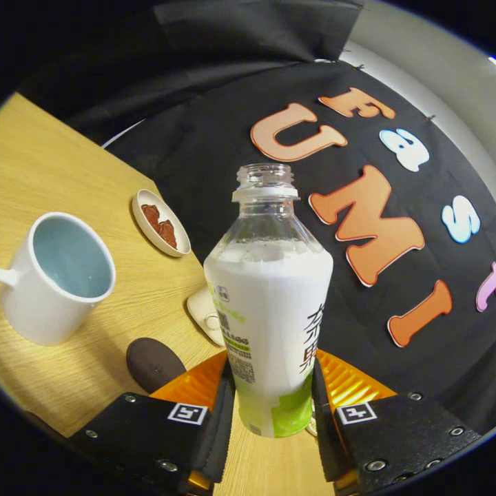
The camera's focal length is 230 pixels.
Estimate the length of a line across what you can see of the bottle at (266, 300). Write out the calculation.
True span ≈ 4.9 cm
Edge pixels: (217, 313), (328, 285)
Apparent span = √((328 - 217)² + (313 - 285)²) = 114 px
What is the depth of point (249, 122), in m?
0.683
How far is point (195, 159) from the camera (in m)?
0.674
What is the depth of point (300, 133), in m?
0.675
